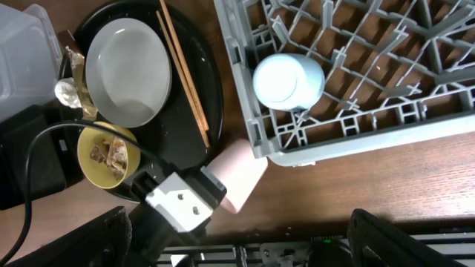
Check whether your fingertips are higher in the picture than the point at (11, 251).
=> Yes
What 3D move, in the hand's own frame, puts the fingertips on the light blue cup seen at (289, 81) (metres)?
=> Right 0.053 m, up 0.018 m, forward 0.170 m
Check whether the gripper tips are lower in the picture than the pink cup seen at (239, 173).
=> Yes
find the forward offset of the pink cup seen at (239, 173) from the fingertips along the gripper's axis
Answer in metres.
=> ~0.185 m
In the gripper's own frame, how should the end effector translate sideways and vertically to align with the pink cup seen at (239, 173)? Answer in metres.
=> Right 0.004 m, down 0.103 m
